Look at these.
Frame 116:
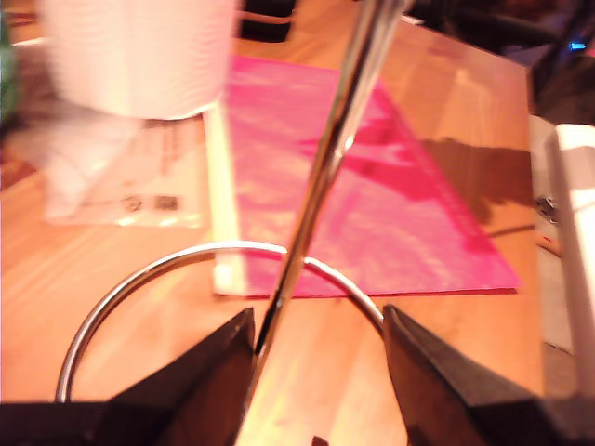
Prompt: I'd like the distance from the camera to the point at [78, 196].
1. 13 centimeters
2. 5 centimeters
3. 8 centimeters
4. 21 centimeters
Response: 4

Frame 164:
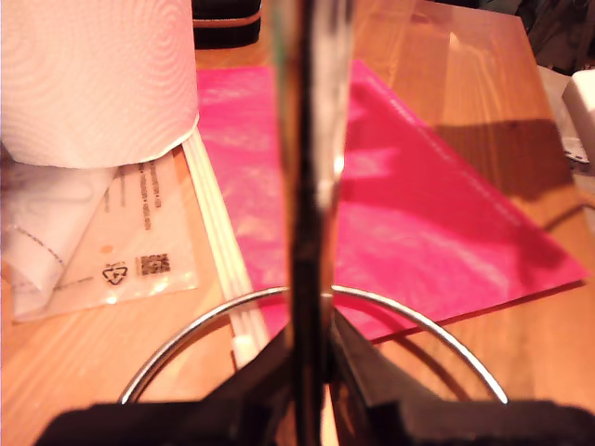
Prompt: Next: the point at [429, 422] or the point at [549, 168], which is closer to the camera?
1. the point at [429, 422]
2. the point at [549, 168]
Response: 1

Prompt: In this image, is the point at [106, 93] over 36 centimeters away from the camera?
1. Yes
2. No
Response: 2

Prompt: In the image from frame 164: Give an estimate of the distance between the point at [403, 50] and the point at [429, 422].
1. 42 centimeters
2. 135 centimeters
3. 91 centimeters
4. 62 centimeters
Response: 1

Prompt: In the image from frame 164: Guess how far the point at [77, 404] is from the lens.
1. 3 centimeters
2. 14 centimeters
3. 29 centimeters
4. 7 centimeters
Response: 2

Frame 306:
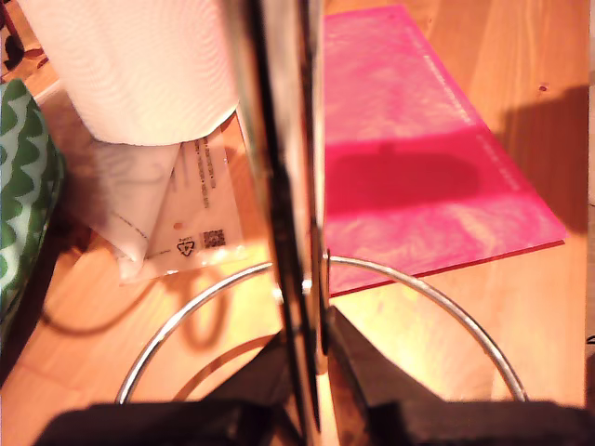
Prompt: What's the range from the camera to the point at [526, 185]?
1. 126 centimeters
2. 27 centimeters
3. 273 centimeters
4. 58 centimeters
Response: 2

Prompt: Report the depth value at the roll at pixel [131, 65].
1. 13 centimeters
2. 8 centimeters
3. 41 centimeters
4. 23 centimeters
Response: 4

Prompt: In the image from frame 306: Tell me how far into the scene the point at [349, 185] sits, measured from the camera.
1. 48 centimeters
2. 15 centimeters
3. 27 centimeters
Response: 3

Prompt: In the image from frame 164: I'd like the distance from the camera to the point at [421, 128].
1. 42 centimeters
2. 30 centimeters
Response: 2

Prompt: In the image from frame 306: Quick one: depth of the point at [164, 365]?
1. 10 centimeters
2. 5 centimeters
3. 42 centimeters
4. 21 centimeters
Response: 4

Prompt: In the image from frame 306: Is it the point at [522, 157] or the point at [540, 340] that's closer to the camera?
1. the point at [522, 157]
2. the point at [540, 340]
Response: 2

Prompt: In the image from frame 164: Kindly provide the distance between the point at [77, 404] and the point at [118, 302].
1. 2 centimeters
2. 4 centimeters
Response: 2

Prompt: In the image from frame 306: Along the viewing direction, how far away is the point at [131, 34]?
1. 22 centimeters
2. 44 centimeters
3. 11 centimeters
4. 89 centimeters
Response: 1

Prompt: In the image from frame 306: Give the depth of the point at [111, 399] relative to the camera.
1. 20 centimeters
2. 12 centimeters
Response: 1

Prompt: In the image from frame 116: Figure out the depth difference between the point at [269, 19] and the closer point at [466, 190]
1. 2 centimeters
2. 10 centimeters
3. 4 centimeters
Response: 2

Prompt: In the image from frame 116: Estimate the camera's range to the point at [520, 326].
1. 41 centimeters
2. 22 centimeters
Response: 2

